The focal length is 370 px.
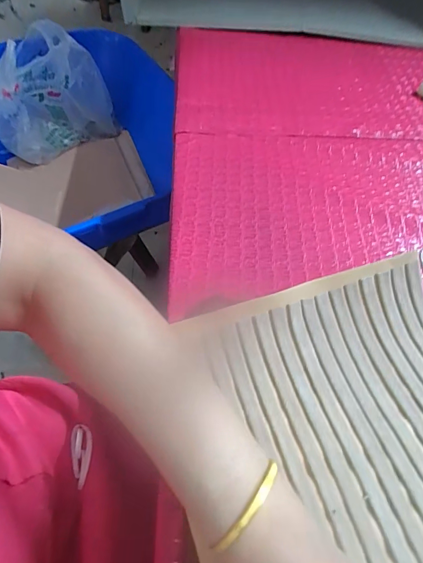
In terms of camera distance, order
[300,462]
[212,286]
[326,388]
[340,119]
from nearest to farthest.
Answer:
[300,462]
[326,388]
[212,286]
[340,119]

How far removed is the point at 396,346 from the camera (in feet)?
0.899

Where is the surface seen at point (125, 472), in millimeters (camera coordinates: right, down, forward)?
(-87, 195, 376)

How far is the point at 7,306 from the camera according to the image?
0.686 ft

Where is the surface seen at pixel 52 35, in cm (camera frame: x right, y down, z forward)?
(-35.9, -55.8, 87.1)

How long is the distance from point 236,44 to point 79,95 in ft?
1.268

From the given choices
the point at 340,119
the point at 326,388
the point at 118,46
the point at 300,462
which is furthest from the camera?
the point at 118,46

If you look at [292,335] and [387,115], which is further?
[387,115]

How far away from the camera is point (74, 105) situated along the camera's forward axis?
875mm

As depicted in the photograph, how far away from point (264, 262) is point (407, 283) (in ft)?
0.451

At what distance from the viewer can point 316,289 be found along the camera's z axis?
0.906 ft

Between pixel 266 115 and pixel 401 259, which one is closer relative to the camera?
pixel 401 259

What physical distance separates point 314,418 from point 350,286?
0.328 ft

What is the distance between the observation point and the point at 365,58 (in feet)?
1.887

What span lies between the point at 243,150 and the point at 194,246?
0.167 m

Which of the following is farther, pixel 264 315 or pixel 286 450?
pixel 264 315

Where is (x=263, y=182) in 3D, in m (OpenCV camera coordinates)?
(0.062, -0.117, 0.442)

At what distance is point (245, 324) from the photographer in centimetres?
26.5

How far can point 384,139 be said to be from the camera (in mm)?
481

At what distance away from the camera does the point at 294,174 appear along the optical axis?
1.467ft

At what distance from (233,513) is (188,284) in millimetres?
217

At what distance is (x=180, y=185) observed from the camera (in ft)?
1.451
